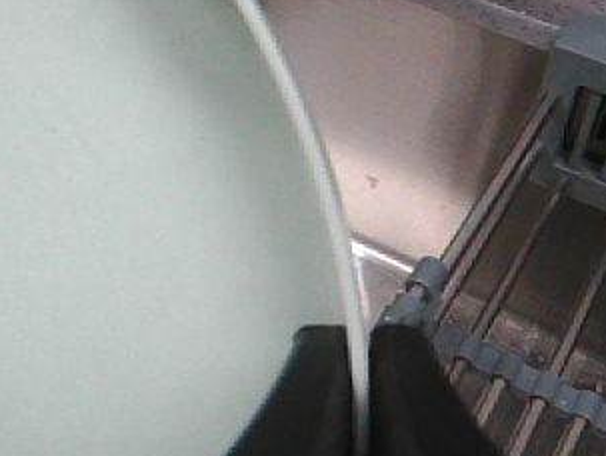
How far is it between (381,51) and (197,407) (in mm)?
394

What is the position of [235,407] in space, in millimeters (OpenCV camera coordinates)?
(-9, 25, 140)

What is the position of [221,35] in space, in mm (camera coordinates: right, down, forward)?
(-11, -26, 130)

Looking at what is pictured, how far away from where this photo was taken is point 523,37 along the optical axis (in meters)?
0.46

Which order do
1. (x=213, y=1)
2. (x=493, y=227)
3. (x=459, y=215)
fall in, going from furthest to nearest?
(x=459, y=215) → (x=493, y=227) → (x=213, y=1)

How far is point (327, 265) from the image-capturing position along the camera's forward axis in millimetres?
130

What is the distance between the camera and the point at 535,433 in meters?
0.41

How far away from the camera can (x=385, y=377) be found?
0.10 m

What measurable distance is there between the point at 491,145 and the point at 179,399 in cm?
39.4

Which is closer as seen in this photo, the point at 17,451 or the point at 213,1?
the point at 213,1

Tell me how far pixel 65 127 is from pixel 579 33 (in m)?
0.35

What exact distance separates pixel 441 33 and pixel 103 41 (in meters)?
0.37

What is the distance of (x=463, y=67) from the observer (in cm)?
49.1

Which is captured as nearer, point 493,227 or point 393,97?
point 493,227

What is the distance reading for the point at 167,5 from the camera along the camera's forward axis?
0.13m

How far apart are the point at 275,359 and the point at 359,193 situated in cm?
46.4

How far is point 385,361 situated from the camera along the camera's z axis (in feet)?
0.35

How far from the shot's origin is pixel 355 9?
0.51m

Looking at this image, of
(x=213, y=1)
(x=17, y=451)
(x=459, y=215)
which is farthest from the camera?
(x=459, y=215)

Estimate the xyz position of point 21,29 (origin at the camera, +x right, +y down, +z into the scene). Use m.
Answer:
(-0.040, -0.029, 0.142)

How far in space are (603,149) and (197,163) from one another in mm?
374

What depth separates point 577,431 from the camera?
395 millimetres

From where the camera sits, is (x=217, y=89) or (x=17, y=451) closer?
(x=217, y=89)
